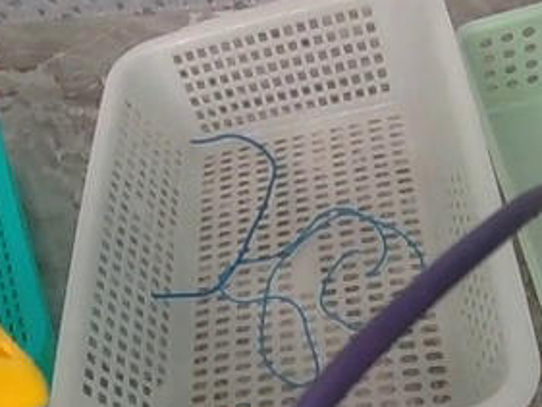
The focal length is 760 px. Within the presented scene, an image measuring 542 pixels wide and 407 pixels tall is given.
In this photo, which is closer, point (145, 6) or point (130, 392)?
point (130, 392)

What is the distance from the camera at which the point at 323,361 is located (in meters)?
0.506

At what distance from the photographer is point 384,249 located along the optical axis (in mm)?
541

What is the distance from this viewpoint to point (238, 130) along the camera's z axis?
642 millimetres

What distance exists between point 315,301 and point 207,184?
153 millimetres

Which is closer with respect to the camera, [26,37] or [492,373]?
[492,373]

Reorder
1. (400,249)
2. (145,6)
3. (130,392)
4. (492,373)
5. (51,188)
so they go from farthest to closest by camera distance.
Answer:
1. (145,6)
2. (51,188)
3. (400,249)
4. (130,392)
5. (492,373)

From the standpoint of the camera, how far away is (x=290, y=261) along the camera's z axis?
0.561m

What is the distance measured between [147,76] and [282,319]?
0.224m

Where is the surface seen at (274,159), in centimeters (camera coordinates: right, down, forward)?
(0.2, -3.7, 62.5)

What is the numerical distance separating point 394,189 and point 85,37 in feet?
1.415

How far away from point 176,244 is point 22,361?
0.382 m

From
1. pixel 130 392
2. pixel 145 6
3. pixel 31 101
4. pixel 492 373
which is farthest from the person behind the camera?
pixel 145 6

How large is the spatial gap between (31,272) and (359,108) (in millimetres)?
292

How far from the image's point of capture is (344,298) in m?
0.530

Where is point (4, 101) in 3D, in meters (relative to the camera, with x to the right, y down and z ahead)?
(-0.291, -0.112, 0.797)

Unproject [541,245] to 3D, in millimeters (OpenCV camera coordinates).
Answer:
(177, 27, 513)

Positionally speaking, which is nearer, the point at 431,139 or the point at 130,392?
the point at 130,392

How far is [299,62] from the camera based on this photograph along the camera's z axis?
600mm

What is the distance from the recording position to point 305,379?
1.643ft

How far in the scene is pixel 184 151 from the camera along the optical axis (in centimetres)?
63.1

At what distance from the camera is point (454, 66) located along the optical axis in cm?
49.5

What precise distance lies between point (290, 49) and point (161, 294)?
21.5 cm
